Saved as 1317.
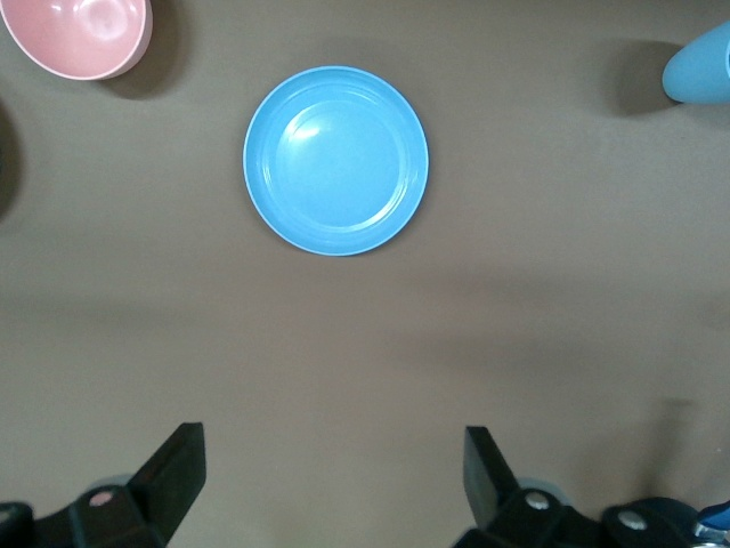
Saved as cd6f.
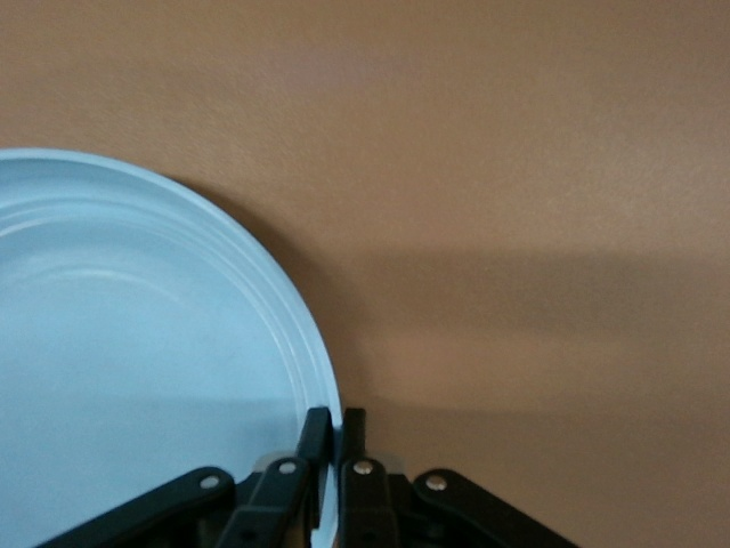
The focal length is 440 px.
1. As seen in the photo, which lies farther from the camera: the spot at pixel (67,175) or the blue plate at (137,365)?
blue plate at (137,365)
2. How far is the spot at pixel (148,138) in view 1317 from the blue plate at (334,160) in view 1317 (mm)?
210
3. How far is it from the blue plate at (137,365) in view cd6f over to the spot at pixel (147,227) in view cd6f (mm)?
54
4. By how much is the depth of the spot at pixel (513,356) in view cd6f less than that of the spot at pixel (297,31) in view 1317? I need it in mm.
298
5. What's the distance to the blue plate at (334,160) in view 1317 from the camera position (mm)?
489
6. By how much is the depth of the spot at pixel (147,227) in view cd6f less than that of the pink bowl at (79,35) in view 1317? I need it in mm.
305
